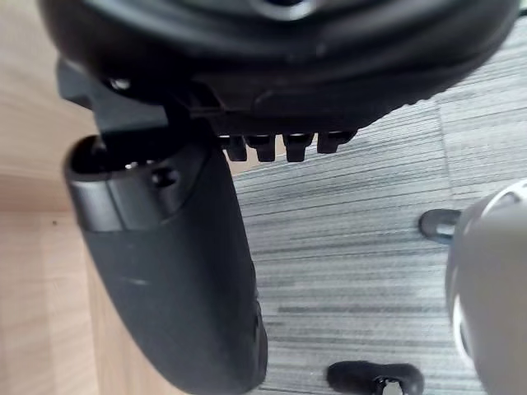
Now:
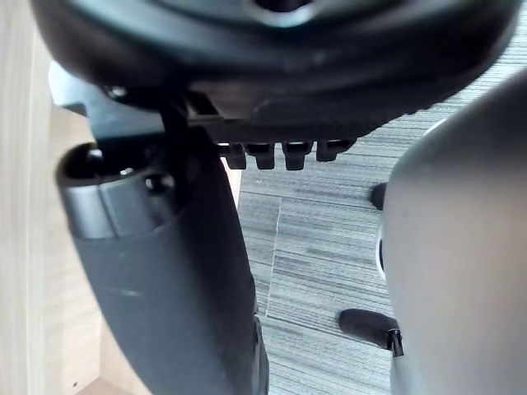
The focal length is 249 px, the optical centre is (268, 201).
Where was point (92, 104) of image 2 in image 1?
moved
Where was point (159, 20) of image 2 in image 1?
moved
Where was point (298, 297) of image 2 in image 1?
[283, 361]
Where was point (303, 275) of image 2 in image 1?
[281, 336]
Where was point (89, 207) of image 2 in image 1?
moved
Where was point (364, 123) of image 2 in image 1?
on the gripper
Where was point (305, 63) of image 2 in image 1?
on the gripper
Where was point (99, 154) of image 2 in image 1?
on the gripper
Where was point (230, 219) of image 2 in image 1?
on the gripper
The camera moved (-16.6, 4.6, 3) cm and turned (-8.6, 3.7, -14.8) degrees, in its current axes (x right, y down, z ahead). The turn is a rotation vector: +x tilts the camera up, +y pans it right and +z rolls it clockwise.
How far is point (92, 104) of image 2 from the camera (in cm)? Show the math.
In image 1: it moved, so can't triangulate
Depth ≈ 5.1 cm
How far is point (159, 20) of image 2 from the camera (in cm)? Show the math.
In image 1: it moved, so can't triangulate
Depth ≈ 3.9 cm
